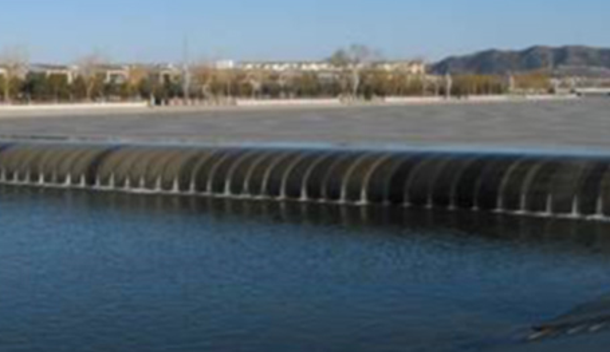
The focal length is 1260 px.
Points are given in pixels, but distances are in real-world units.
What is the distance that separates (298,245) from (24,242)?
3.46 metres

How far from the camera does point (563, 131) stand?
129ft

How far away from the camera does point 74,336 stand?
973cm

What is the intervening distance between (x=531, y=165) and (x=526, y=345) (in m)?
10.3

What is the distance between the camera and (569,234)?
15.6 m

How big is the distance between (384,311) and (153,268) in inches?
134

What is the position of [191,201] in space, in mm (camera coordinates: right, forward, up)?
(-1848, 20380, -414)

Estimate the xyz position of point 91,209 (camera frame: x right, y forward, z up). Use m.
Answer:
(-3.32, 19.50, -0.52)

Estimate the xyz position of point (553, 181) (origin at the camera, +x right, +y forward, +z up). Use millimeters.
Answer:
(3507, 18026, -73)

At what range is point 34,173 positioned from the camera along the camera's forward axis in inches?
956

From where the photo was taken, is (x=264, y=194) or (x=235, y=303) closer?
(x=235, y=303)

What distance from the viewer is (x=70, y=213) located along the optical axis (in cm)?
1904

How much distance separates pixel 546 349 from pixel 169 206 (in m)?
11.9

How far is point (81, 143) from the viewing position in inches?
1004

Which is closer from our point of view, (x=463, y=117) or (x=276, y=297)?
(x=276, y=297)

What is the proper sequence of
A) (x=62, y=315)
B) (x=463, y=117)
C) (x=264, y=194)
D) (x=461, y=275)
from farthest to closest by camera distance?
(x=463, y=117) > (x=264, y=194) > (x=461, y=275) > (x=62, y=315)

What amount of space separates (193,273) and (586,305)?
414 cm

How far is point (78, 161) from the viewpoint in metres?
23.8

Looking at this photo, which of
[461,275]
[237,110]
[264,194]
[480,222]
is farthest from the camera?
[237,110]

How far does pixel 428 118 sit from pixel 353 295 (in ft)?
149

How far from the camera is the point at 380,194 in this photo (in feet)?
63.8

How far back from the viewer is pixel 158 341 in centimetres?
949

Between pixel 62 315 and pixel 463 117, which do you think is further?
pixel 463 117
